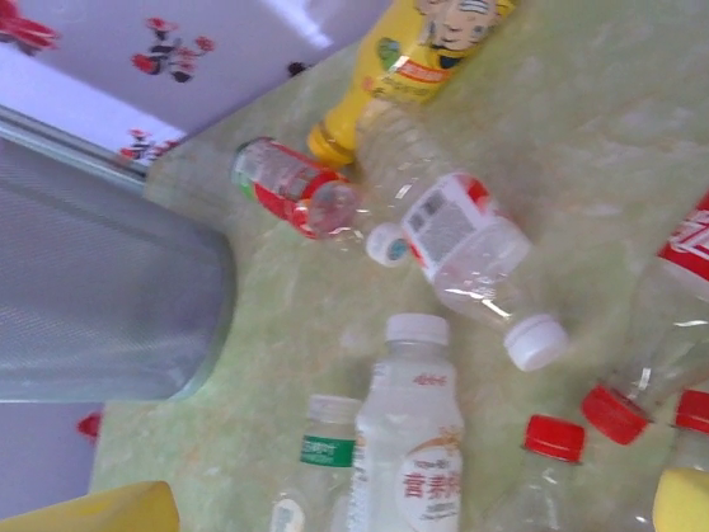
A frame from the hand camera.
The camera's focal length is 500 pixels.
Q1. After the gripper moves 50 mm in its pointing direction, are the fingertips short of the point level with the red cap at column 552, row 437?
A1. yes

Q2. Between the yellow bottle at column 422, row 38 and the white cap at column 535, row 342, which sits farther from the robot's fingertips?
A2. the yellow bottle

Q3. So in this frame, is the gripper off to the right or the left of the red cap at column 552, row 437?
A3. left

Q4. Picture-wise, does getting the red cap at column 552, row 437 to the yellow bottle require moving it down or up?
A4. up

